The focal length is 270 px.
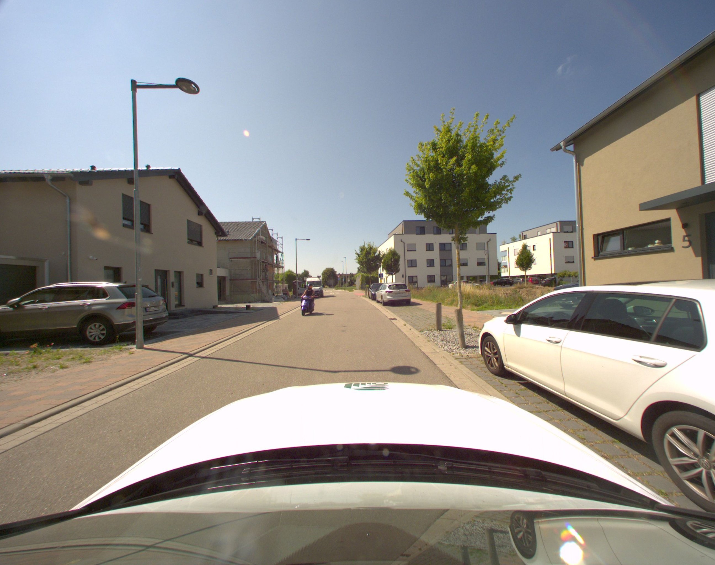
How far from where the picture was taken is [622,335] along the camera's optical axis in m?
2.27

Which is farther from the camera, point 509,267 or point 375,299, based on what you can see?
point 509,267

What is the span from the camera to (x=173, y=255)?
14395 mm

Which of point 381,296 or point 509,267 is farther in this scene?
point 509,267

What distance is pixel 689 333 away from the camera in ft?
5.89

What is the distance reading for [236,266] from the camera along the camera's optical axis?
25867 mm

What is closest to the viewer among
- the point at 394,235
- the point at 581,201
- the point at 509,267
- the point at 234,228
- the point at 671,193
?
the point at 671,193

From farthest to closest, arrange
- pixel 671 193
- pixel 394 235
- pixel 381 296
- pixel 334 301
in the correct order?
1. pixel 394 235
2. pixel 334 301
3. pixel 381 296
4. pixel 671 193

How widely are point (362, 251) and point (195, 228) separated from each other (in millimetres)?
17337

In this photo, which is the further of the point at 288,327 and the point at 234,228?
the point at 234,228

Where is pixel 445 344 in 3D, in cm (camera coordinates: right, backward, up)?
(199, -636, -149)

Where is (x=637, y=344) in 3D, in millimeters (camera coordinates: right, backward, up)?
(2196, -2141, -504)

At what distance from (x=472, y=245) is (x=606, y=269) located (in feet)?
138

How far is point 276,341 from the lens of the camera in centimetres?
729

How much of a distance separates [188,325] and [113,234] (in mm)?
5068

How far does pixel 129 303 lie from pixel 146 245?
675 cm

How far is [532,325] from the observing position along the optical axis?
3.40m

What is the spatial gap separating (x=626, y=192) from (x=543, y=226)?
185ft

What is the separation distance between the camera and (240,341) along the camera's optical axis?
7418 mm

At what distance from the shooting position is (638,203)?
24.9 feet

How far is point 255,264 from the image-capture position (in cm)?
2756

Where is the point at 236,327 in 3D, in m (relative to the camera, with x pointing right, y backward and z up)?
(-4.43, -9.44, -1.63)

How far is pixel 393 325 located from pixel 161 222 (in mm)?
12856
